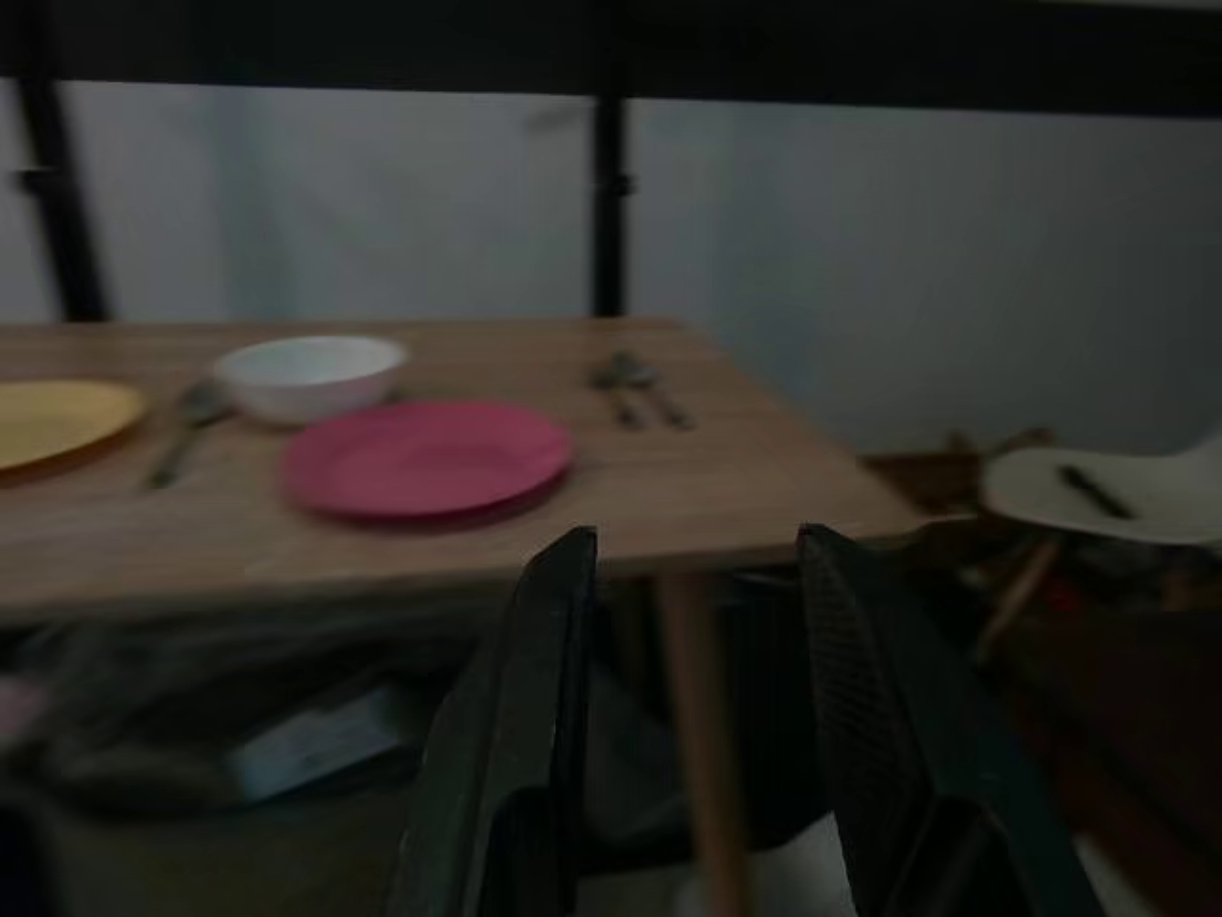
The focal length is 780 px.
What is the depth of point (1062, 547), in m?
1.168
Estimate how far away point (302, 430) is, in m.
0.608
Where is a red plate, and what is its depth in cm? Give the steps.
Location: (422, 457)
Opposite edges: (285, 459), (569, 459)
Span in the image = 569 - 285 = 284 px
Real span ≈ 19.6 cm
Depth = focal length * real span / span in the image = 780 * 19.6 / 284 = 53.8 cm
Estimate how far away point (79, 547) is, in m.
0.443
